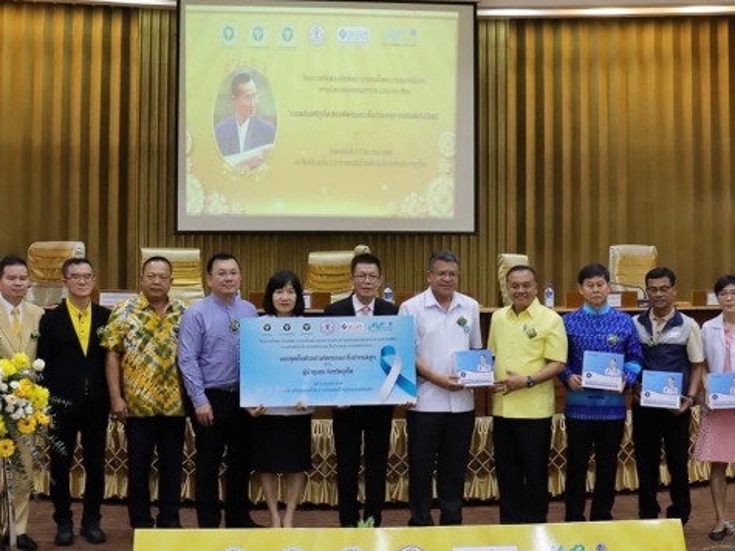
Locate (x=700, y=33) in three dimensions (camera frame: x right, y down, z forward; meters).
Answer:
(3.50, -2.54, 10.34)

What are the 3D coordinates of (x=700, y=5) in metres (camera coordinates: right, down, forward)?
(3.35, -2.72, 9.92)

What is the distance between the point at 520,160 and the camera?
10.4 metres

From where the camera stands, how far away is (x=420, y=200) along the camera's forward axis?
9.68 meters

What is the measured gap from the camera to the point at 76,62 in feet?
32.5

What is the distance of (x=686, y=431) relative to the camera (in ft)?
15.6

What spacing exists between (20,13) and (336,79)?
327 centimetres

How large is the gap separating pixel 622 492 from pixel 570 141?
207 inches

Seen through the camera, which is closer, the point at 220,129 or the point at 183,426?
the point at 183,426

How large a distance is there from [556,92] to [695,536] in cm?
643

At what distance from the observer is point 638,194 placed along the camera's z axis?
10351 millimetres

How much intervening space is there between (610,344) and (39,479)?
3.21 meters

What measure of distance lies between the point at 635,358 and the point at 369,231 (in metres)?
5.31

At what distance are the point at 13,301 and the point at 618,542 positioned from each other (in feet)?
9.64

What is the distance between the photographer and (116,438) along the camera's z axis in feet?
18.4

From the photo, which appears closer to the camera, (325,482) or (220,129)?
(325,482)

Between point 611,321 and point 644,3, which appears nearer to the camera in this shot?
point 611,321

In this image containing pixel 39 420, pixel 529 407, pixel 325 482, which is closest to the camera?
pixel 39 420

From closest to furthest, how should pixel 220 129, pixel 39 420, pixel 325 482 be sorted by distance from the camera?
pixel 39 420
pixel 325 482
pixel 220 129

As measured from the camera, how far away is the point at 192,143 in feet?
31.1

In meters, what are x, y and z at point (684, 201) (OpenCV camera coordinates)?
(3.34, -0.77, 10.32)

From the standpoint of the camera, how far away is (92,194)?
9928mm

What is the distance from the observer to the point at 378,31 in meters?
9.52
